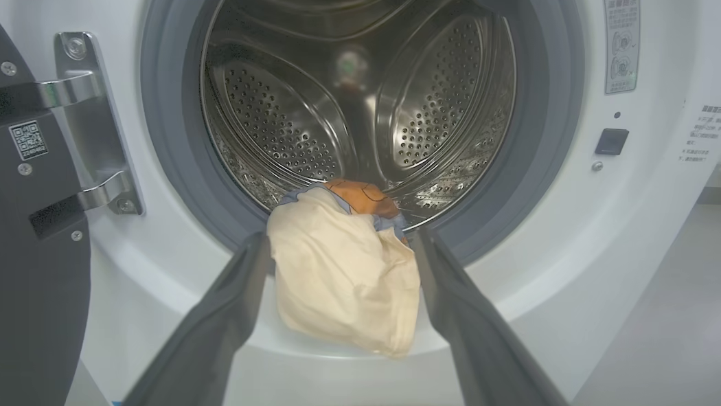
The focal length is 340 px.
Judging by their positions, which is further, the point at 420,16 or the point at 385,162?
the point at 385,162

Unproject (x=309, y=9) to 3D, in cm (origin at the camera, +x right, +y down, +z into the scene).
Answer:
(-8.1, -30.7, 52.7)

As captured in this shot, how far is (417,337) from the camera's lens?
0.371 metres

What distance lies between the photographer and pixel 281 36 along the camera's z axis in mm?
546

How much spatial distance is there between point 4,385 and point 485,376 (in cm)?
28.3

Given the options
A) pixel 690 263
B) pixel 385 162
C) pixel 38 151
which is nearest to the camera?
pixel 38 151

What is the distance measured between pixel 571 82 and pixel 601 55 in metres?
0.028

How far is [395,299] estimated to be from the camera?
323mm

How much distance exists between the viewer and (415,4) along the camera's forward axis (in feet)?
1.767

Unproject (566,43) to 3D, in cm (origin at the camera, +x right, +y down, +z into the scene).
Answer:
(14.8, -11.4, 23.8)

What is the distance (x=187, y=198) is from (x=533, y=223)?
0.312 metres

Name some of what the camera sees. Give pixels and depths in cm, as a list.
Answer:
- hanging garment (345, 282): 30.9 cm

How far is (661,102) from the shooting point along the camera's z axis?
25.9cm

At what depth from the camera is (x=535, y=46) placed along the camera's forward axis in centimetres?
24.6

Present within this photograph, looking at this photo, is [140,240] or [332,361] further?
[332,361]

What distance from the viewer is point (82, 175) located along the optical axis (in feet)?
0.758

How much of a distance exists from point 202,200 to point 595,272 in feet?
1.218

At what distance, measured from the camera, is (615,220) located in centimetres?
30.3
